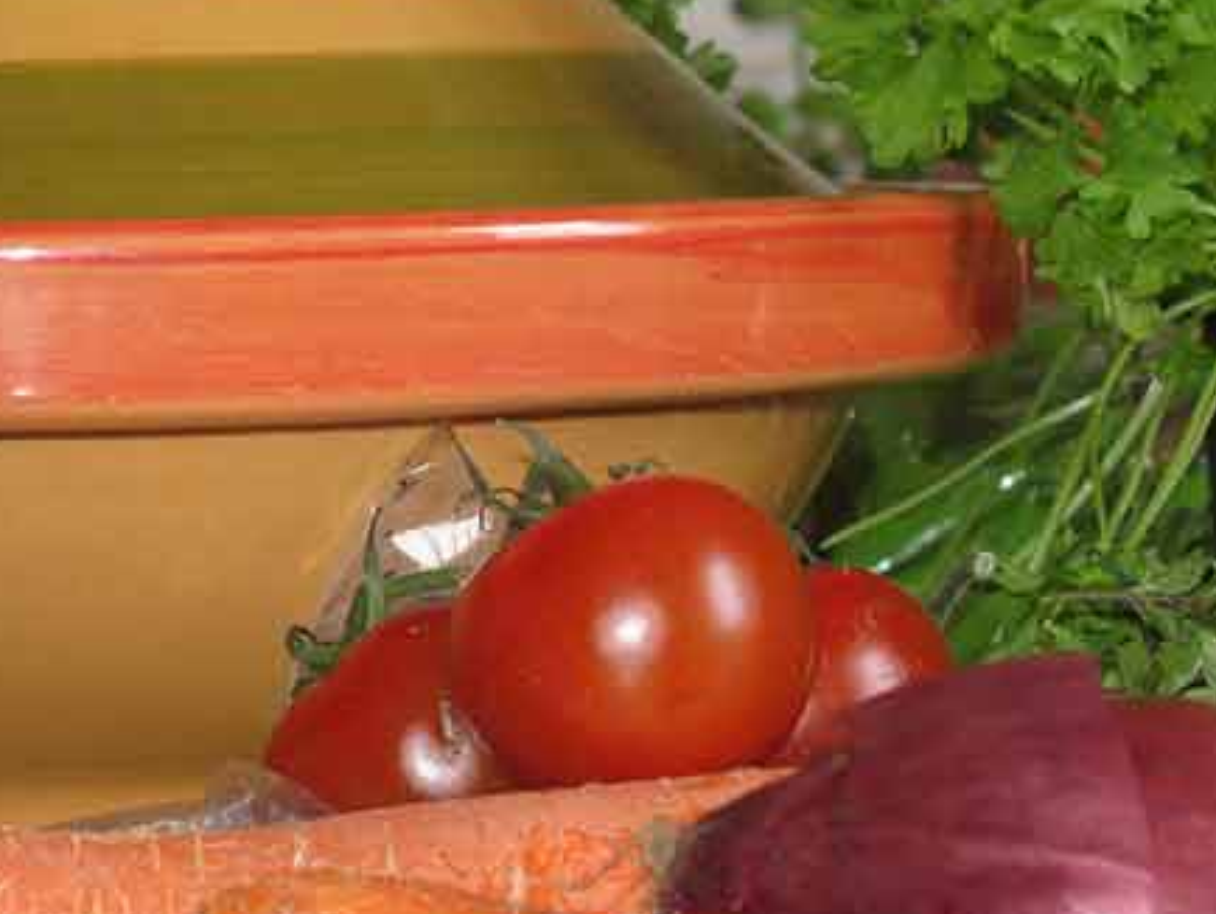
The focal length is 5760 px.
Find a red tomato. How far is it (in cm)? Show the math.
Position in the image: (637, 637)
Endpoints: (449, 688), (805, 590)
Span in pixels = sqrt((805 - 449)^2 + (688 - 590)^2) = 369 px
Actual span: about 4.8 cm
Depth = focal length * actual span / span in pixels = 5760 * 4.8 / 369 = 74.9 cm
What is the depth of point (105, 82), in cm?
76.6
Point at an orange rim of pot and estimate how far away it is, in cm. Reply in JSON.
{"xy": [18, 315], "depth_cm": 72.7}
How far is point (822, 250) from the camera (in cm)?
77.0
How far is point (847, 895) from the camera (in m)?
0.628
